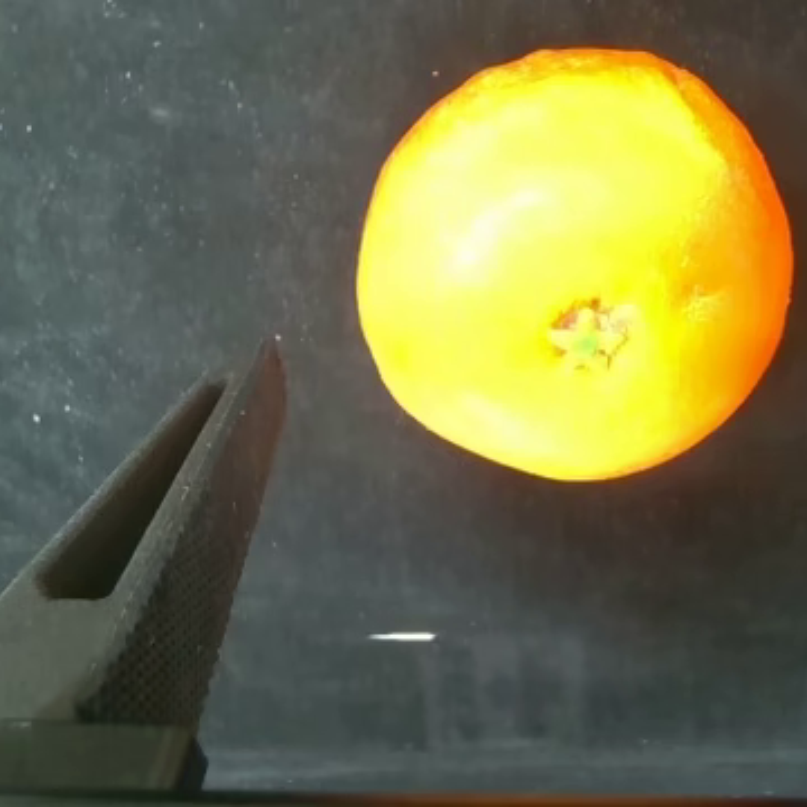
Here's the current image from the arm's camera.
Estimate the orange seen at column 574, row 256's real width, not how big it looks in the image. Use centimetres.

It's about 6.8 cm across.

Depth of the orange seen at column 574, row 256 from the viewer? Use centimetres.

Depth: 10.5 cm.

